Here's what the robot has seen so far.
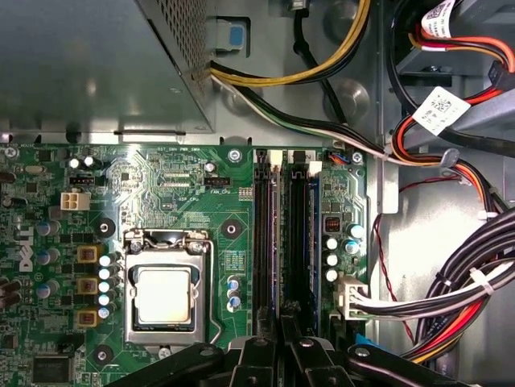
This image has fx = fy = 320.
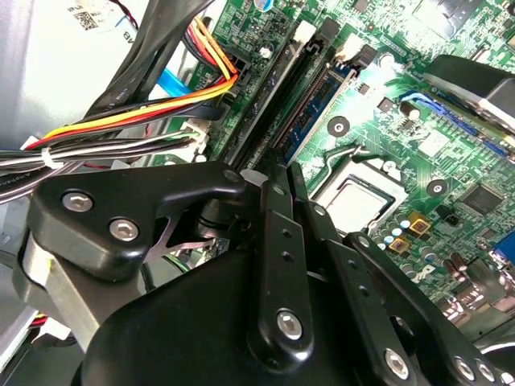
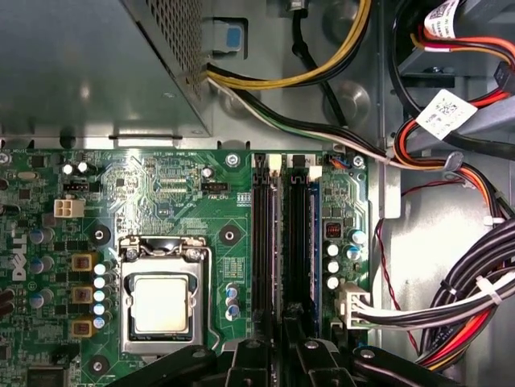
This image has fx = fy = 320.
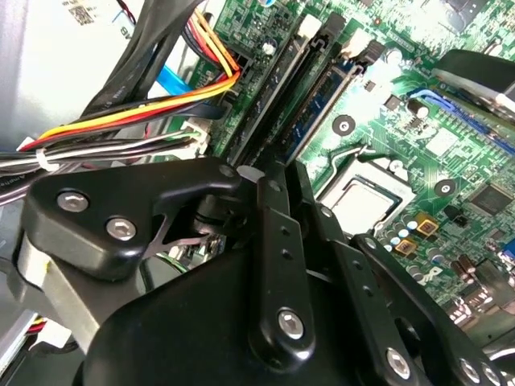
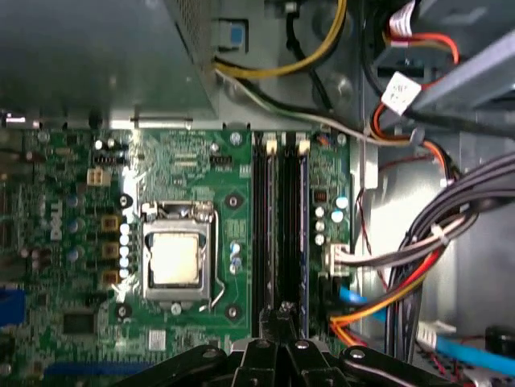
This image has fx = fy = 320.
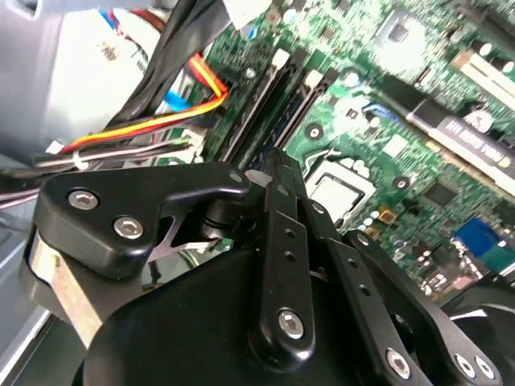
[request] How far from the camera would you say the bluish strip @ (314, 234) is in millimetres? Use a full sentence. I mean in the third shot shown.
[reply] From where the picture was taken, the bluish strip @ (314, 234) is about 170 millimetres away.
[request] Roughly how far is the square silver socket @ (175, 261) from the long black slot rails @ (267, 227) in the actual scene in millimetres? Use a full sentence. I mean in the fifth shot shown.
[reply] The Euclidean distance from the square silver socket @ (175, 261) to the long black slot rails @ (267, 227) measures 65 millimetres.
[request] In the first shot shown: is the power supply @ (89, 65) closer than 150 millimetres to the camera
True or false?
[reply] true
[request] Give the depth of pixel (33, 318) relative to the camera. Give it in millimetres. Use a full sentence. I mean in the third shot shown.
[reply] From the lens, pixel (33, 318) is about 182 millimetres away.
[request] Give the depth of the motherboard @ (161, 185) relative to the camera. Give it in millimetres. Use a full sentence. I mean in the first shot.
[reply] The motherboard @ (161, 185) has a depth from the camera of 188 millimetres.
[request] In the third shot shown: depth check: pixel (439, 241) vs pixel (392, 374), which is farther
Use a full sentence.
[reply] Measured from the camera, the farther of pixel (439, 241) and pixel (392, 374) is pixel (439, 241).
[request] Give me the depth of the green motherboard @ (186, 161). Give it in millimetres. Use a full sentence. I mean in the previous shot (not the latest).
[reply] The green motherboard @ (186, 161) has a depth from the camera of 219 millimetres.
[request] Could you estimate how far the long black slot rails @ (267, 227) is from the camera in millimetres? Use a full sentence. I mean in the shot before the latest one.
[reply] From the lens, the long black slot rails @ (267, 227) is about 214 millimetres away.
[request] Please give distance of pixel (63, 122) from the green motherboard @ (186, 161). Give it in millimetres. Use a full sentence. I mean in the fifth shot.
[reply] Pixel (63, 122) and the green motherboard @ (186, 161) are 94 millimetres apart.
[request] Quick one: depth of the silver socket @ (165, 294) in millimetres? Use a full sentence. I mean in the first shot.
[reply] Measured from the camera, the silver socket @ (165, 294) is 182 millimetres away.
